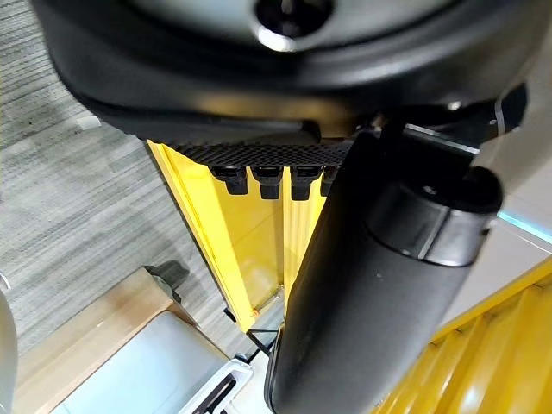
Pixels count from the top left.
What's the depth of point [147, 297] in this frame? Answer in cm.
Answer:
Maybe 83 cm.
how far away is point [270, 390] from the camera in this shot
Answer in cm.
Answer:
Point [270, 390] sits about 9 cm away.
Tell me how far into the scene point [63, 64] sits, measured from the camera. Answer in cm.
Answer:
It's about 5 cm away.
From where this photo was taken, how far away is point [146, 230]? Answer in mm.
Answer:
The depth is 850 mm.
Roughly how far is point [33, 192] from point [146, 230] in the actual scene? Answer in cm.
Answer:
Around 30 cm, point to point.
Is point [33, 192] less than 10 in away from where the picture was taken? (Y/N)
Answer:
N
